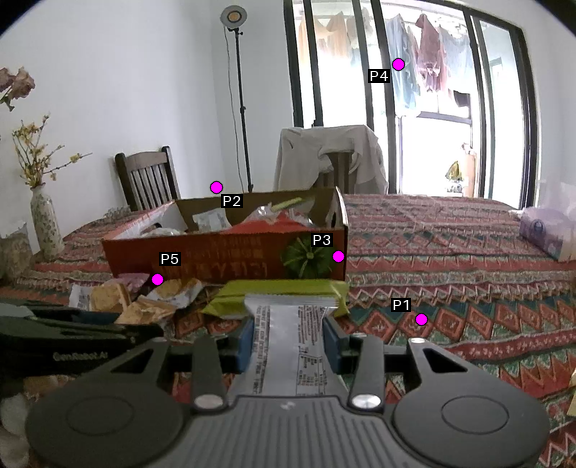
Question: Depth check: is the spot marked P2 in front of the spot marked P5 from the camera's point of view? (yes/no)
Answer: no

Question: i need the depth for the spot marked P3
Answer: 10.9 in

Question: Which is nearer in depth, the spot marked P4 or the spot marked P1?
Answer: the spot marked P1

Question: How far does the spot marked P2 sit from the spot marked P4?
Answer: 81.1 in

